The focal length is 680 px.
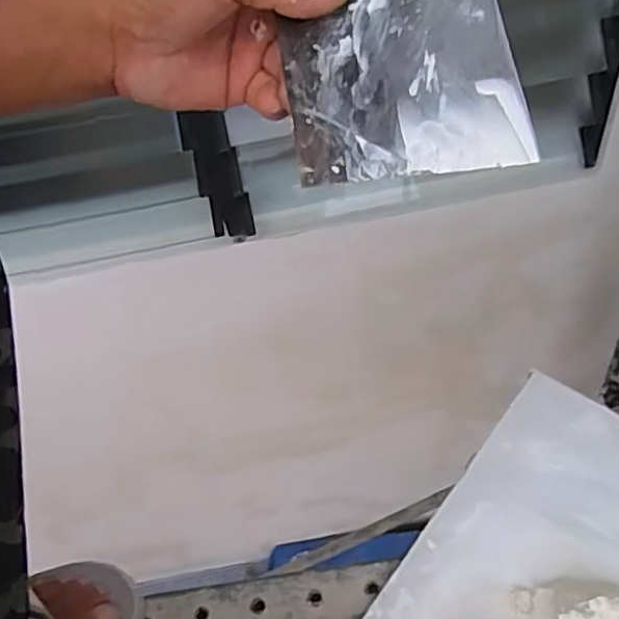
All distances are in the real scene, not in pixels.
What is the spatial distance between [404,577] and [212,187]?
0.65 metres

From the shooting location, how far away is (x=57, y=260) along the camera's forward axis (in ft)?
3.72

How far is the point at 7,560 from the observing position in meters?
0.53

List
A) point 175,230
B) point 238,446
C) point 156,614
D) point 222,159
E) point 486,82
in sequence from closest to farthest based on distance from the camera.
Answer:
point 486,82
point 156,614
point 222,159
point 175,230
point 238,446

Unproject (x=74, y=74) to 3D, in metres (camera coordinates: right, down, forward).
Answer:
(-0.110, -0.111, 0.326)

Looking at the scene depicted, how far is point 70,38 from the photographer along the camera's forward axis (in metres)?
0.32

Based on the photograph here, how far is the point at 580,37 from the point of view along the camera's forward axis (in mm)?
960

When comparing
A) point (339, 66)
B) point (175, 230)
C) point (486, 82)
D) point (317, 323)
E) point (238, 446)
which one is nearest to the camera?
point (486, 82)

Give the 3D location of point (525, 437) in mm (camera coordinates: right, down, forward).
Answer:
(207, 122, 648)

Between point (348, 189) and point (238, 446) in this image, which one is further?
point (238, 446)

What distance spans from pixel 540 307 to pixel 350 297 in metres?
0.41

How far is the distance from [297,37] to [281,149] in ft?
2.85

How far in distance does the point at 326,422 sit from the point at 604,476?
3.823 ft

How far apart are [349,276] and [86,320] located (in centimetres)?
49.2

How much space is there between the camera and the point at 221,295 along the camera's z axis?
1283mm

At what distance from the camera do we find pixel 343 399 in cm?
170.2

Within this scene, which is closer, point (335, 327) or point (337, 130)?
point (337, 130)

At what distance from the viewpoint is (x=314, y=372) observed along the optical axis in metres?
1.55

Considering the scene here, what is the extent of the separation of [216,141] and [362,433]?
1.03 metres

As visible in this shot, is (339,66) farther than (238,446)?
No

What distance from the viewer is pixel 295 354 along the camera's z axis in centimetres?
148.0

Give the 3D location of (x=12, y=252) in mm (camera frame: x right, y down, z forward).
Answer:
(-466, -92, 1109)

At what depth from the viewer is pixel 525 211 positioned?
3.881ft
